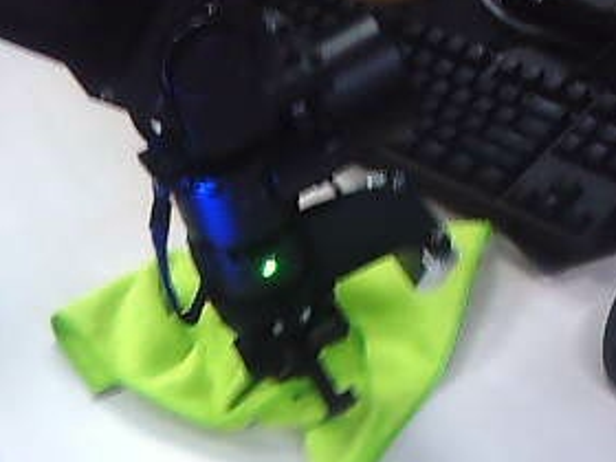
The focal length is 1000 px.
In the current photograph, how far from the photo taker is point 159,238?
49.8 centimetres

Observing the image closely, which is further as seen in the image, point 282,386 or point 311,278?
point 282,386

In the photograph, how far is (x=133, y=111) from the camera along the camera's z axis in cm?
39.5

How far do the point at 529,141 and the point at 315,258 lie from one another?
27.4 cm

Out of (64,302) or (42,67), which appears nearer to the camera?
(64,302)

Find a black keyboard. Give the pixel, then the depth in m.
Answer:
[524,122], 0.723 m

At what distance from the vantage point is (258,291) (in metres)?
0.478

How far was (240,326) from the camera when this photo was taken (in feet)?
1.652

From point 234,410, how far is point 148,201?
0.223m

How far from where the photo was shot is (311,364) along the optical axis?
0.498 meters

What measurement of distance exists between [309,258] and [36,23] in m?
0.183

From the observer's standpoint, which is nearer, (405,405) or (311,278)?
(311,278)

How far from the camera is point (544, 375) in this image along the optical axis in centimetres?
61.0

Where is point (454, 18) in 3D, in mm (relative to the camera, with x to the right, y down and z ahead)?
(126, -182, 894)

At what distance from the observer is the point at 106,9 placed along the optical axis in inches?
14.42

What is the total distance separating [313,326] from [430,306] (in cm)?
14.4

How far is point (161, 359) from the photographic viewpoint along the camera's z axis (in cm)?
60.1

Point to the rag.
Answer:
(227, 357)

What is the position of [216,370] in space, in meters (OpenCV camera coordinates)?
(-0.054, 0.083, 0.587)
